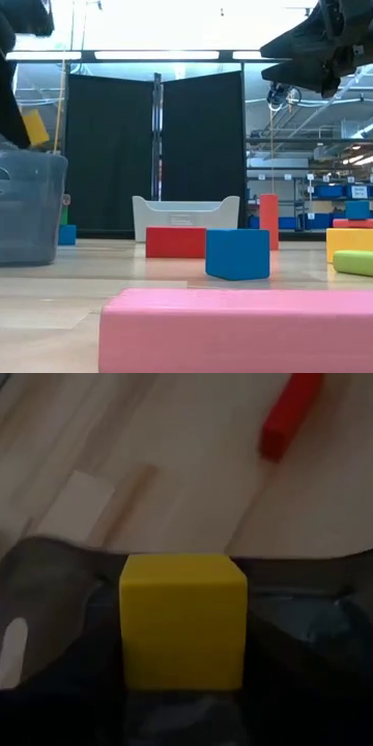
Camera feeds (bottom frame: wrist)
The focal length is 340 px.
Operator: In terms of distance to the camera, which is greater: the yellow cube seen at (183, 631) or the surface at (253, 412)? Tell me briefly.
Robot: Looks like the surface at (253, 412).
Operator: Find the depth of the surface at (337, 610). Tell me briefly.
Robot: Estimated at 0.20m.
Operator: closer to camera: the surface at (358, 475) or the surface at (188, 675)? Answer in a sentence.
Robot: I'd say the surface at (188, 675).
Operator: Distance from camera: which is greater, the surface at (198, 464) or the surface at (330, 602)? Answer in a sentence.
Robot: It would be the surface at (198, 464).
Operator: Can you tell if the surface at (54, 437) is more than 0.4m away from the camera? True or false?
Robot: False.
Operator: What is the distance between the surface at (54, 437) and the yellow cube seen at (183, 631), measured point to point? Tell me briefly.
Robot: ~0.24m
